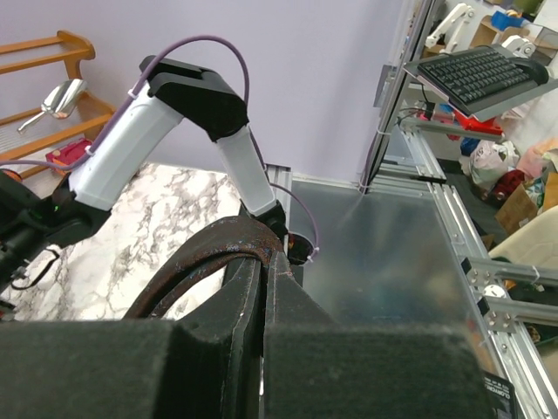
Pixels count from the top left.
- point-to-point distance point column 66, row 278–point column 409, row 127 (mm): 1211
- sensor-to-point column 382, row 151 distance (mm): 889
- point column 409, row 127 distance from lens (mm): 1312
- spatial distance point column 220, row 120 to point column 248, row 262 (mm): 358
- point column 468, row 84 distance from point column 114, row 308 (mm): 798
- farther from viewpoint point column 248, row 262 vs point column 114, row 308: point column 114, row 308
- far object point column 468, row 84 vs point column 220, row 120: point column 468, row 84
- point column 66, row 278 camera depth (mm): 639
